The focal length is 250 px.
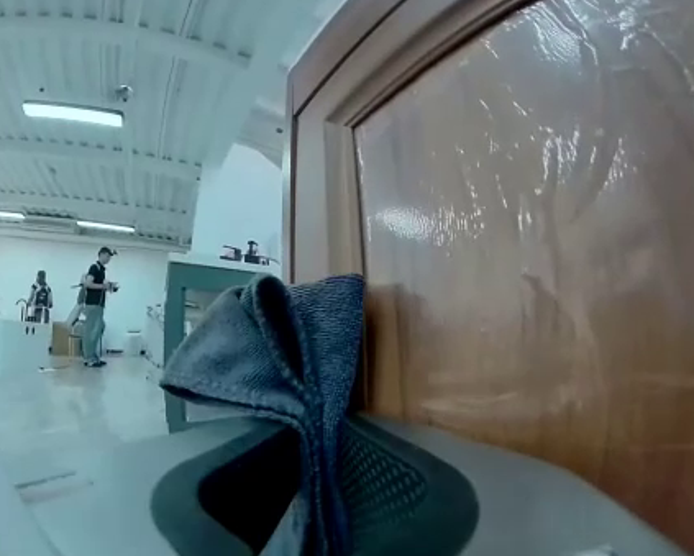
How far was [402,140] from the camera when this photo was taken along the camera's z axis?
0.104m

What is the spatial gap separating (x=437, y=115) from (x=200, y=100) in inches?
126.62

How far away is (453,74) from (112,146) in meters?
4.235

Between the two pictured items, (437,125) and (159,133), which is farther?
(159,133)

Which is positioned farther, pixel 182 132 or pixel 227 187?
pixel 227 187

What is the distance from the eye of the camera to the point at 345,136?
0.418ft

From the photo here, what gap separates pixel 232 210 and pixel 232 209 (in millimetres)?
27

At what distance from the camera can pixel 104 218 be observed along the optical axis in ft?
11.712

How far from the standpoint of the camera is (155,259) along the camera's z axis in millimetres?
4612

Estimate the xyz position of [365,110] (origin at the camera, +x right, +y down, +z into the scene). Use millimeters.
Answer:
(11, -89, 119)

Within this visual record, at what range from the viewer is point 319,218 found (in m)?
0.135

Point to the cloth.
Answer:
(286,356)

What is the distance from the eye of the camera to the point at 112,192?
3247mm

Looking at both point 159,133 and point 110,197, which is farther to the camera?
point 110,197

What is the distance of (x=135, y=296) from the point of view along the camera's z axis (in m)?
4.230

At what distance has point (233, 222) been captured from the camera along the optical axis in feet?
10.988

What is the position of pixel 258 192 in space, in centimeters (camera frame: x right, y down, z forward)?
(-148.2, -146.5, 394.6)

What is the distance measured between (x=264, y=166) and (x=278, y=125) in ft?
8.550

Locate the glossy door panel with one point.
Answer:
(586, 258)
